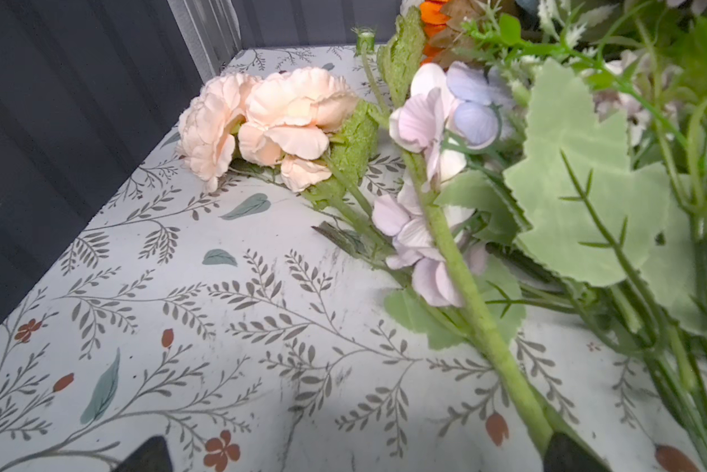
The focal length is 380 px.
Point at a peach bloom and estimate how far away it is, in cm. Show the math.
Pixel: (211, 119)
Endpoints: (193, 172), (228, 74)
Apparent span = sqrt((228 - 193)^2 + (172 - 74)^2) = 104 px
Actual span: about 5.9 cm
Distance from the camera = focal length * actual span / apparent span = 380 * 5.9 / 104 = 21.6 cm
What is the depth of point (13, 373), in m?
0.188
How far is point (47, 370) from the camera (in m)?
0.186
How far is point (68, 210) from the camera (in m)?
0.300
